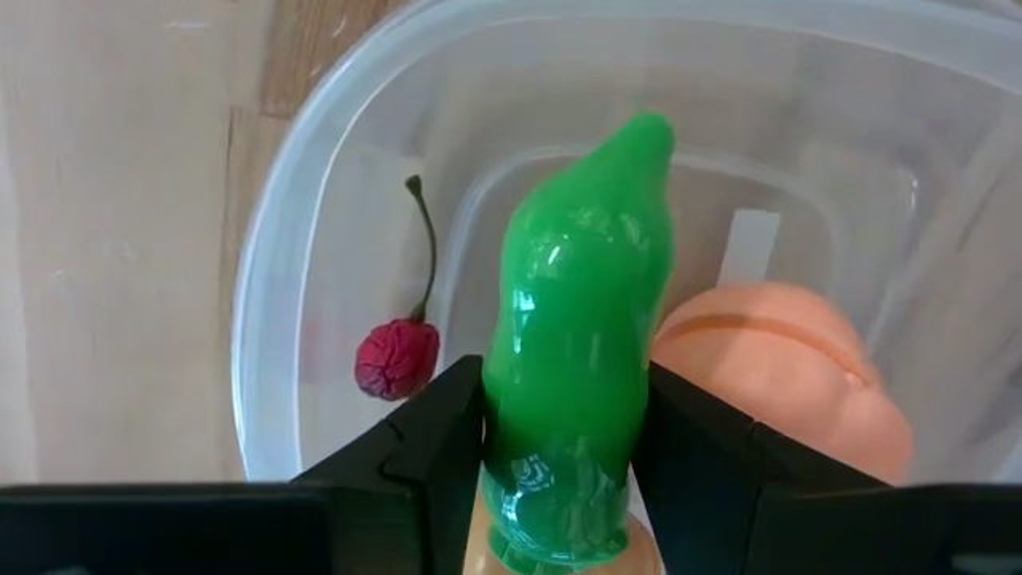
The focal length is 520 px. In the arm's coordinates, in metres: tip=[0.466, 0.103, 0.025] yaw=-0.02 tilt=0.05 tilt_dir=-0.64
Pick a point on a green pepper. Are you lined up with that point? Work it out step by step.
Green pepper: pixel (583, 304)
Spot straight below the gripper: (563, 383)
Gap right in the picture ≈ -0.002 m
Gap up in the picture ≈ 0.028 m
Picture right, in the arm's axes = (cos(yaw), sin(yaw)) = (cos(-0.02), sin(-0.02)) = (1.000, -0.020)
Picture up, in the arm's axes = (-sin(yaw), cos(yaw)) = (0.020, 1.000)
Move = gap right × picture right + gap up × picture up = -0.002 × (1.000, -0.020) + 0.028 × (0.020, 1.000) = (-0.001, 0.028) m
New position = tip + move = (0.466, 0.103) + (-0.001, 0.028) = (0.465, 0.131) m
Distance to move = √((-0.001)² + 0.028²) = 0.028 m
Lined up (within 0.02 m)? 0.028 ≥ 0.02, so no
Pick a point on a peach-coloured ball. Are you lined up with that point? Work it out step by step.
Peach-coloured ball: pixel (781, 376)
Spot straight below the gripper: (563, 383)
Gap right in the picture ≈ 0.041 m
Gap up in the picture ≈ 0.006 m
Picture right, in the arm's axes = (cos(yaw), sin(yaw)) = (cos(-0.02), sin(-0.02)) = (1.000, -0.020)
Picture up, in the arm's axes = (-sin(yaw), cos(yaw)) = (0.020, 1.000)
Move = gap right × picture right + gap up × picture up = 0.041 × (1.000, -0.020) + 0.006 × (0.020, 1.000) = (0.041, 0.005) m
New position = tip + move = (0.466, 0.103) + (0.041, 0.005) = (0.507, 0.108) m
Distance to move = √(0.041² + 0.005²) = 0.041 m
Lined up (within 0.02 m)? 0.041 ≥ 0.02, so no
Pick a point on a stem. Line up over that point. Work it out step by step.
Stem: pixel (430, 257)
Spot straight below the gripper: (563, 383)
Gap right in the picture ≈ -0.030 m
Gap up in the picture ≈ 0.019 m
Picture right, in the arm's axes = (cos(yaw), sin(yaw)) = (cos(-0.02), sin(-0.02)) = (1.000, -0.020)
Picture up, in the arm's axes = (-sin(yaw), cos(yaw)) = (0.020, 1.000)
Move = gap right × picture right + gap up × picture up = -0.030 × (1.000, -0.020) + 0.019 × (0.020, 1.000) = (-0.030, 0.020) m
New position = tip + move = (0.466, 0.103) + (-0.030, 0.020) = (0.436, 0.123) m
Distance to move = √((-0.030)² + 0.020²) = 0.036 m
Lined up already (within 0.02 m)? 0.036 ≥ 0.02, so no
